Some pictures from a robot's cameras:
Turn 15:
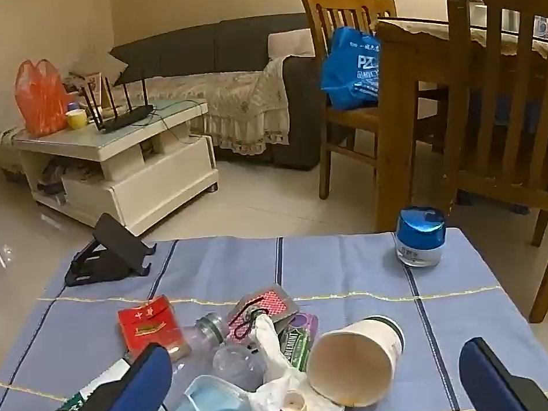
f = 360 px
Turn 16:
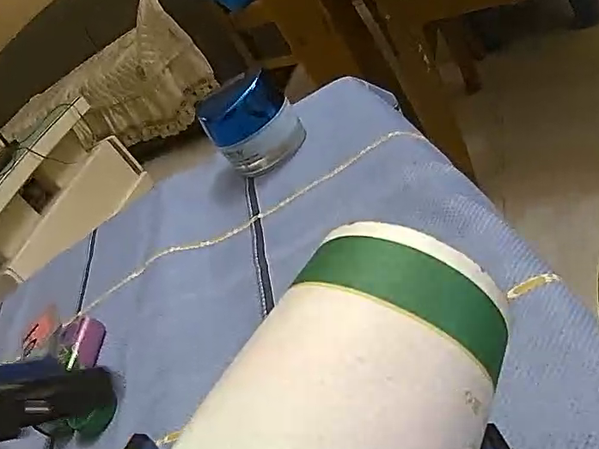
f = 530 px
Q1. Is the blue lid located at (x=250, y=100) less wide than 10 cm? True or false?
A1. True.

